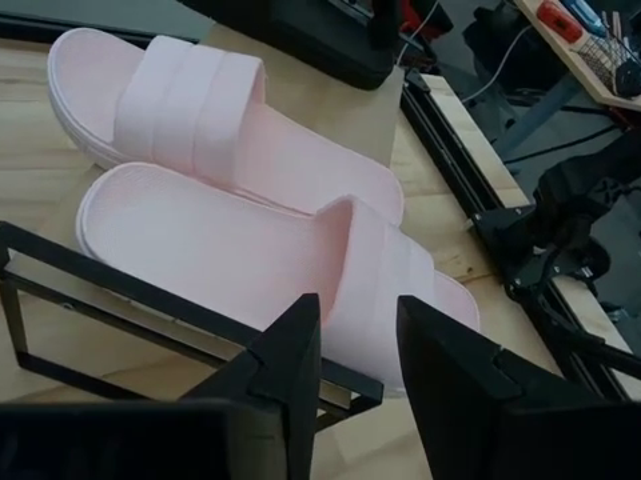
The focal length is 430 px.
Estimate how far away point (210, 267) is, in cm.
22.4
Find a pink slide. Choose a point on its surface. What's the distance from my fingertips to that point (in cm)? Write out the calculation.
Where the fingertips would meet: pixel (359, 320), depth ≈ 11.0 cm
Pink slide: pixel (163, 106), depth ≈ 24.2 cm
Forward = object depth - fingertip depth = 24.2 - 11.0 = 13.2 cm
Right of the fingertips ≈ -9.8 cm
Down from the fingertips ≈ -9.7 cm
Distance = √(forward² + right² + down²) = √(13.2² + (-9.8)² + (-9.7)²) = 19.1 cm
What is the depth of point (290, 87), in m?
0.396
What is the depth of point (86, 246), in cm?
20.8
